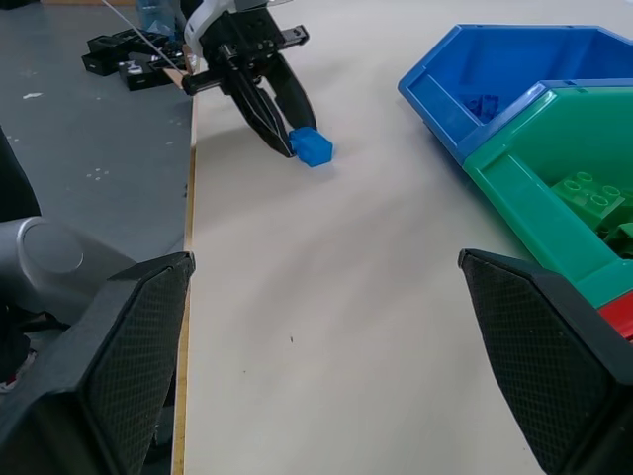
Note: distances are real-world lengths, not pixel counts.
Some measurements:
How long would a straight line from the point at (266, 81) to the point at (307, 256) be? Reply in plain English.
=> Around 19.0 centimeters.
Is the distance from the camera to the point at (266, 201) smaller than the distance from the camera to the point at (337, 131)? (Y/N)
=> Y
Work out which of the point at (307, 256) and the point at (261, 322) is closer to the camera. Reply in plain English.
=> Going with the point at (261, 322).
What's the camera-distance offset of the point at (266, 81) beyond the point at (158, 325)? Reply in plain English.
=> The point at (266, 81) is farther by 27.0 centimeters.
